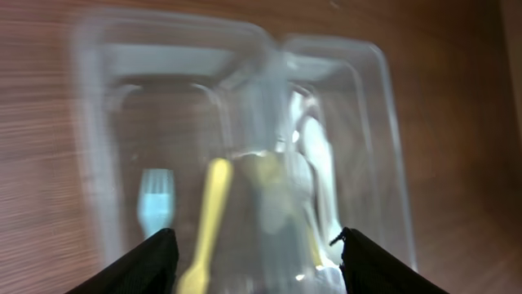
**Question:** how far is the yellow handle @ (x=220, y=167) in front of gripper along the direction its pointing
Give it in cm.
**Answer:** about 16.5 centimetres

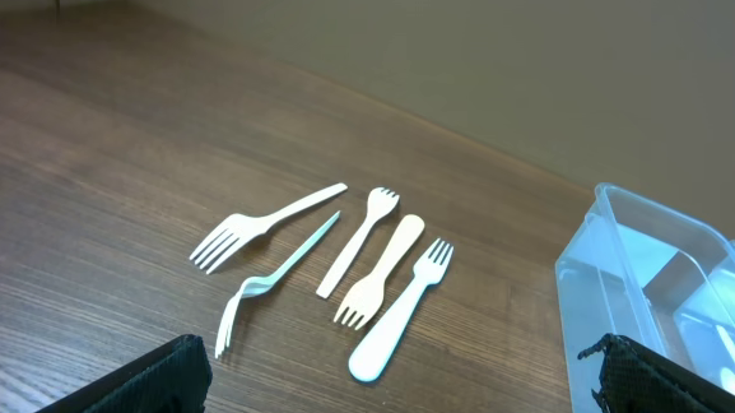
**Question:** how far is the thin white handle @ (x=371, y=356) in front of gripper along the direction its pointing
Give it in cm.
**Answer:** about 13.4 centimetres

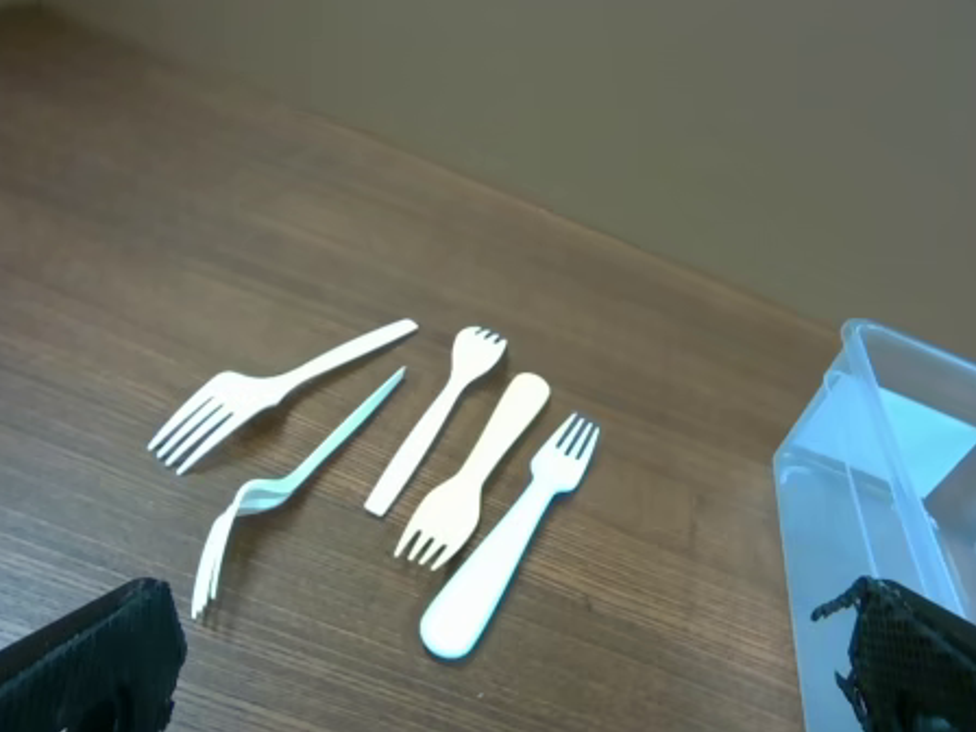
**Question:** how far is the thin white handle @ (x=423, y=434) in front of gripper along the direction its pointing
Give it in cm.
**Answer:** about 22.8 centimetres

